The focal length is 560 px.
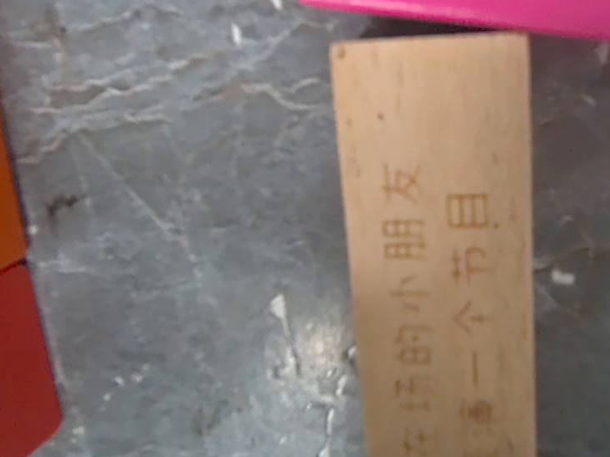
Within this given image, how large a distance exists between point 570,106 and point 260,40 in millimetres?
48

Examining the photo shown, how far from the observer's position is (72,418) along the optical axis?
12.1 centimetres

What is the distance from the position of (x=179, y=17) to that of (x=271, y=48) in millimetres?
14

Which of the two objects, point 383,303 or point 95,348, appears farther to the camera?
point 95,348

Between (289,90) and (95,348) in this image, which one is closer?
(289,90)

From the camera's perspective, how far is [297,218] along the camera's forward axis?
0.096 metres

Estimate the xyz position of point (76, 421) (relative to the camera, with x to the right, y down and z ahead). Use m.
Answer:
(-0.039, 0.032, 0.121)

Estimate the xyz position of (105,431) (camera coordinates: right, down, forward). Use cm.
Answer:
(-3.4, 3.4, 12.0)

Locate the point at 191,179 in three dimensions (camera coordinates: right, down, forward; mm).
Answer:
(-17, -8, 99)

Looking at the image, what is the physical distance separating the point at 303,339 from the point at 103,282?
0.115 feet

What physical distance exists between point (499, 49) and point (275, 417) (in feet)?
0.240

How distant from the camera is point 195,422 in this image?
0.372 feet

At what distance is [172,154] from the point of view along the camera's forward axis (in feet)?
0.325

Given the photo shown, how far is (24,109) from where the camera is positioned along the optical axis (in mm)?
105

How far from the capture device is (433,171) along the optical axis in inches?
2.73

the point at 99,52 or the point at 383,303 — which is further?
the point at 99,52

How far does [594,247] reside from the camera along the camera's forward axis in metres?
0.081

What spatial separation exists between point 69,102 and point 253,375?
51 mm

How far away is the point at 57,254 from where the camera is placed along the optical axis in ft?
0.364

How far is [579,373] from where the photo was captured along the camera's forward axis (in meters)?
0.087
